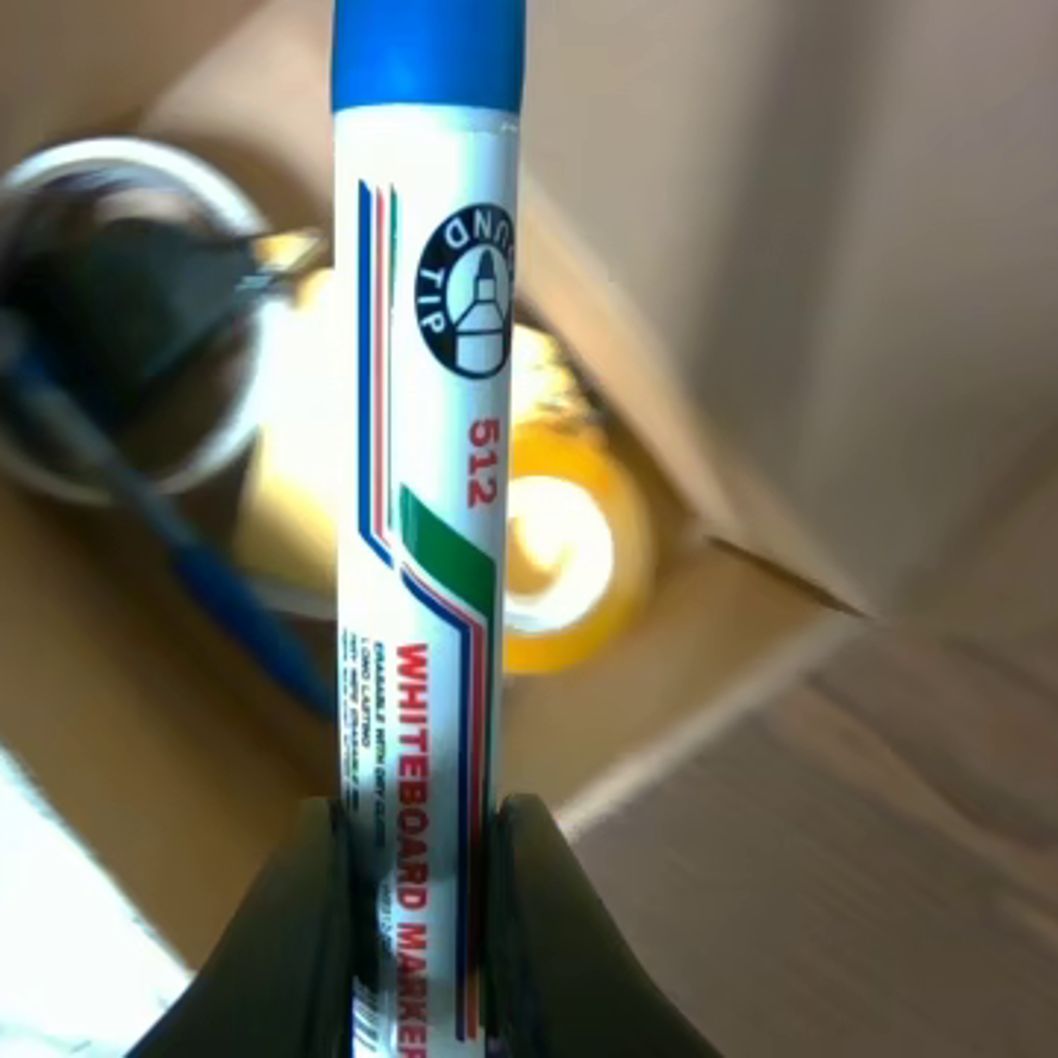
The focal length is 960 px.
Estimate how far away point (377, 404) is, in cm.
7.4
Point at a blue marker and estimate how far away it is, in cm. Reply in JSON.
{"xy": [430, 54], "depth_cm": 6.7}
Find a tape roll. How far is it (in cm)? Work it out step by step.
Location: (580, 545)
Edge pixels: (577, 661), (584, 432)
Span in pixels = √((584 − 577)² + (661 − 432)²) = 229 px
Real span ≈ 5.6 cm
Distance from the camera = focal length × real span / span in pixels = 960 × 5.6 / 229 = 23.5 cm
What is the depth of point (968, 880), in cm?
25.4
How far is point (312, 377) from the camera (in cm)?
24.8
